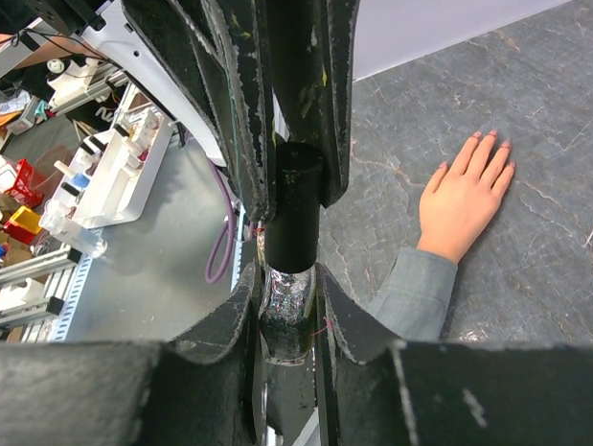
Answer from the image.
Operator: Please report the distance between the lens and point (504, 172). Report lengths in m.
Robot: about 0.444 metres
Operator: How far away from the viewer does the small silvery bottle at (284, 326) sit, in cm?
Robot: about 11.0 centimetres
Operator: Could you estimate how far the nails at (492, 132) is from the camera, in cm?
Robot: about 47.7 centimetres
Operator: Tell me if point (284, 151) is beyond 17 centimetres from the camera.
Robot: no
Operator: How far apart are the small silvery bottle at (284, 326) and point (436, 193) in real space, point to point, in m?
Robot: about 0.389 metres
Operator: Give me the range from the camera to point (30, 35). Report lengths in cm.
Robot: about 62.5 centimetres
